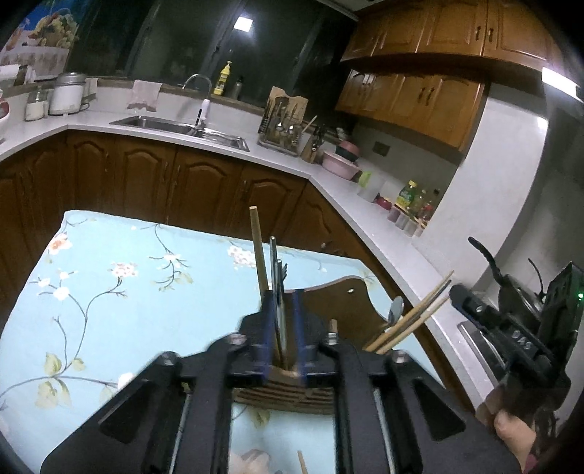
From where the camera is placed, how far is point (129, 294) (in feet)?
0.90

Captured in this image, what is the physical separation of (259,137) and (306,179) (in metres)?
0.59

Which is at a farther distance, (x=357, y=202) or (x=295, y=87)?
(x=295, y=87)

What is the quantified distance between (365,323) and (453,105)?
1.02 meters

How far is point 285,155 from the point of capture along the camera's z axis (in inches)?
57.71

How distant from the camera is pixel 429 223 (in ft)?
2.63

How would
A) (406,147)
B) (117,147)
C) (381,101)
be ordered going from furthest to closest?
1. (406,147)
2. (381,101)
3. (117,147)

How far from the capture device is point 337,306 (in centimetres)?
20.8

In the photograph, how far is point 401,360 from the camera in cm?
6.4

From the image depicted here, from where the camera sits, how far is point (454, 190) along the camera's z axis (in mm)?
694

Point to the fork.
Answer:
(284, 271)

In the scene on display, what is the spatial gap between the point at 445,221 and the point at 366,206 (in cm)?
42.8

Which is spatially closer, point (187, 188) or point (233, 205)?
point (187, 188)

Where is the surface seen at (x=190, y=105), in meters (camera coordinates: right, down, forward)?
(-0.624, -0.924, 1.264)

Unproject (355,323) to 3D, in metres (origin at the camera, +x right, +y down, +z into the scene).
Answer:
(0.078, 0.089, 0.218)

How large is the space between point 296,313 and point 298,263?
16.18 inches

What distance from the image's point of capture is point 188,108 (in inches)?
50.08

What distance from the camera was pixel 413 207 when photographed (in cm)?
107.4
